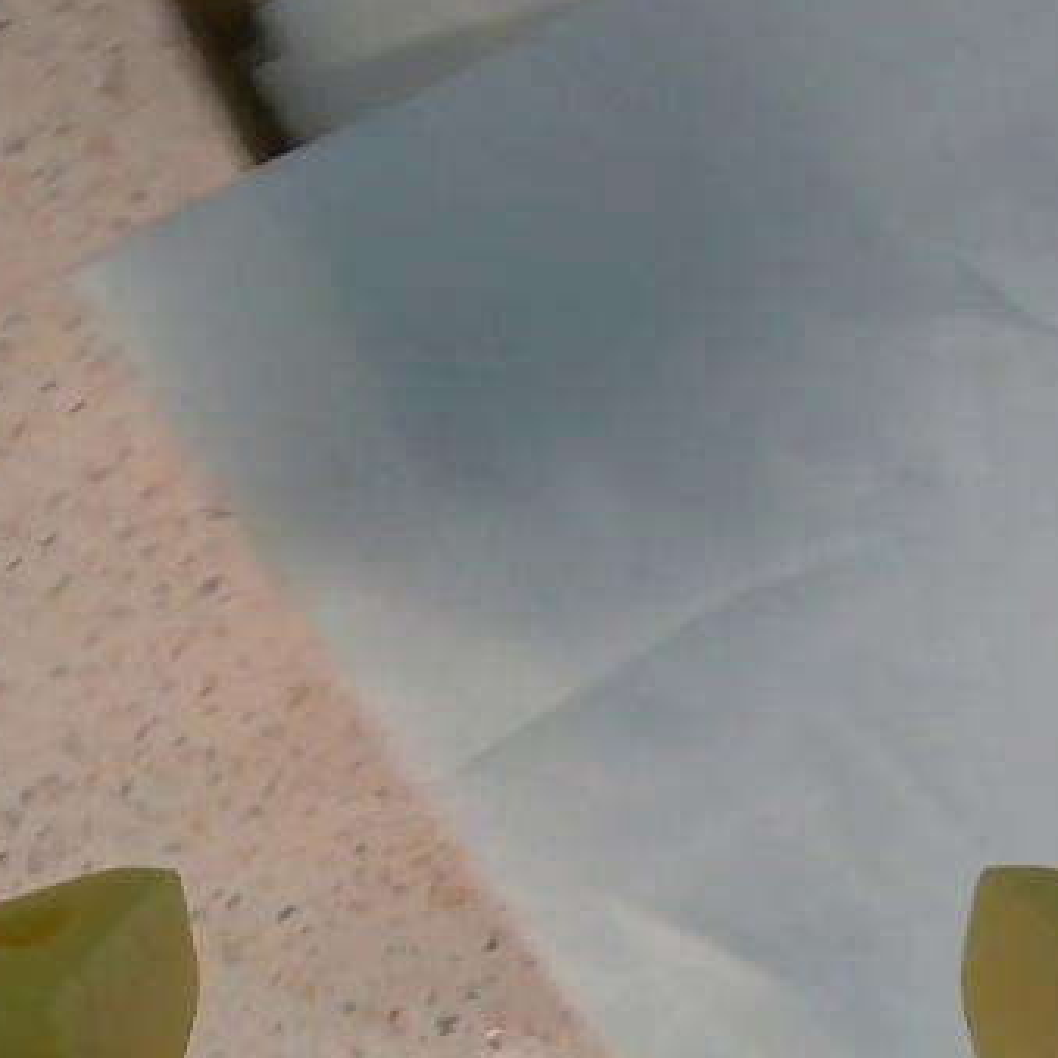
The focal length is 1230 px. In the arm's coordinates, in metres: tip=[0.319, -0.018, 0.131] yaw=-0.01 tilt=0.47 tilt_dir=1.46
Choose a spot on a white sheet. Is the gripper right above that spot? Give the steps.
White sheet: at (962, 341)
Where the gripper would land: (552, 750)
Offset right in the picture ≈ 0.062 m
Offset up in the picture ≈ 0.055 m
Picture right, in the arm's axes = (cos(yaw), sin(yaw)) = (cos(-0.01), sin(-0.01)) = (1.000, -0.010)
Picture up, in the arm's axes = (-sin(yaw), cos(yaw)) = (0.010, 1.000)
Move = offset right × picture right + offset up × picture up = 0.062 × (1.000, -0.010) + 0.055 × (0.010, 1.000) = (0.063, 0.054) m
New position = tip + move = (0.319, -0.018) + (0.063, 0.054) = (0.382, 0.036) m
Length of the move = √(0.063² + 0.054²) = 0.083 m
Lined up (within 0.02 m)? 0.083 ≥ 0.02, so no
